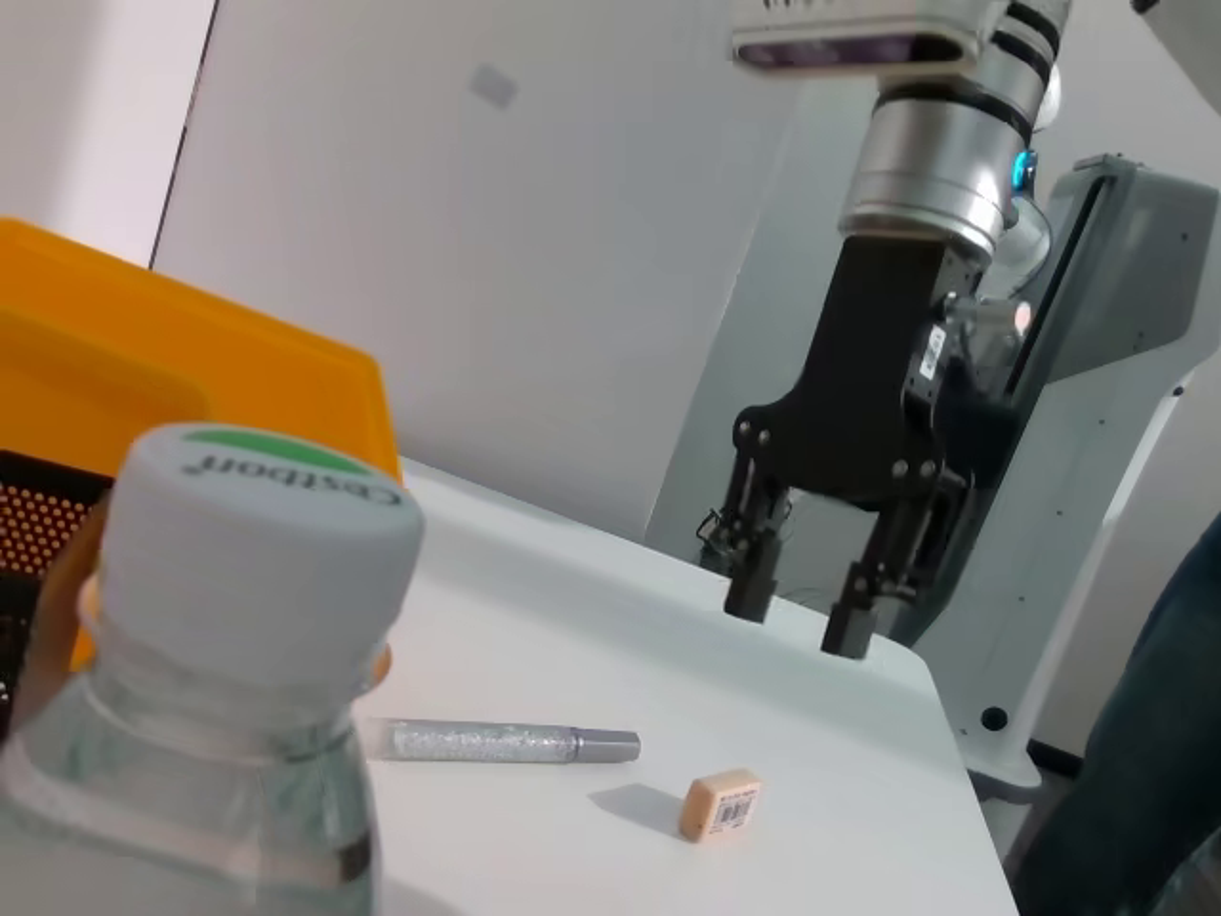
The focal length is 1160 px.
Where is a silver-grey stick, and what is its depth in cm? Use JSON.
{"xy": [388, 739], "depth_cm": 42.2}
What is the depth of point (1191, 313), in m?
1.810
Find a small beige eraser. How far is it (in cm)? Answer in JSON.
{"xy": [722, 800], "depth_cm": 43.9}
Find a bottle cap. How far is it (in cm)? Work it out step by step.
Location: (260, 552)
Opposite edges: (108, 515), (402, 599)
Size in pixels = sqrt((402 - 108)^2 + (599 - 515)^2) = 306 px
Real size ≈ 3.0 cm
Distance from the camera = focal length * real size / size in pixels = 1160 * 3.0 / 306 = 11.4 cm
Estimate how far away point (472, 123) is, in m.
0.805
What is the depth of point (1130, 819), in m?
1.291
